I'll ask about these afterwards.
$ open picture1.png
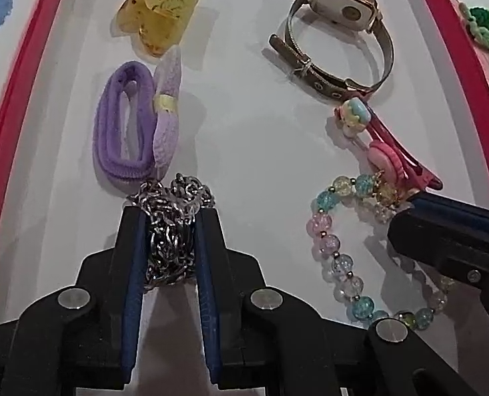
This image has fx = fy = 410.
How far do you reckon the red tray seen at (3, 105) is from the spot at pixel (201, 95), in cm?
Roughly 8.0 cm.

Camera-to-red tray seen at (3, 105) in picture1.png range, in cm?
Roughly 11.1 cm.

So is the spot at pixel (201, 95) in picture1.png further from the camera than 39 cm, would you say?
No.

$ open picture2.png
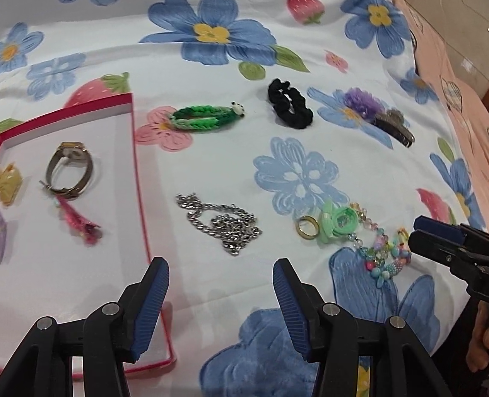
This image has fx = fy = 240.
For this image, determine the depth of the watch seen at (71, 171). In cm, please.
Roughly 20.2 cm.

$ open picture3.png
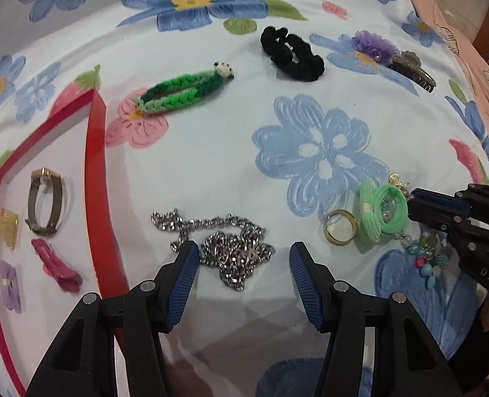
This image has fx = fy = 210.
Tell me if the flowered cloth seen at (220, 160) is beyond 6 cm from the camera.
Yes.

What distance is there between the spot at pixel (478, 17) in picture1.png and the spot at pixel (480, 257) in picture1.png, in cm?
Roughly 20.1 cm.

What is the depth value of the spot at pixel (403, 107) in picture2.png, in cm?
Roughly 50.1 cm.

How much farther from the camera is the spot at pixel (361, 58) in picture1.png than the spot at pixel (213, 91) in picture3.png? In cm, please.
3.4 cm.

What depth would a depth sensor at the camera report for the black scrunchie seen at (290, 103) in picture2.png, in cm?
Roughly 31.1 cm.

